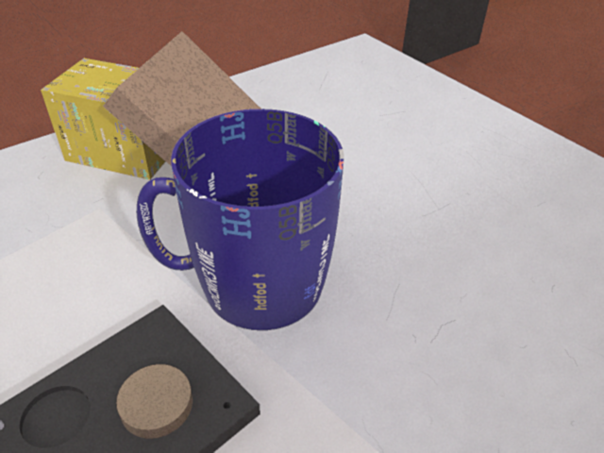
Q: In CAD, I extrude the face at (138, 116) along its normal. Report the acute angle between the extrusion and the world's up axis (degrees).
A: 90 deg.
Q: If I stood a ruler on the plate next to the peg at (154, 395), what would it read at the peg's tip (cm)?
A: 1.0 cm.
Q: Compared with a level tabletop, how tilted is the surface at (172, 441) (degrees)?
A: 0 deg.
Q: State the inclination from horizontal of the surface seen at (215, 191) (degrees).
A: 87 deg.
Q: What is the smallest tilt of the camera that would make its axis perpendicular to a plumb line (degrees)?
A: 43 deg.
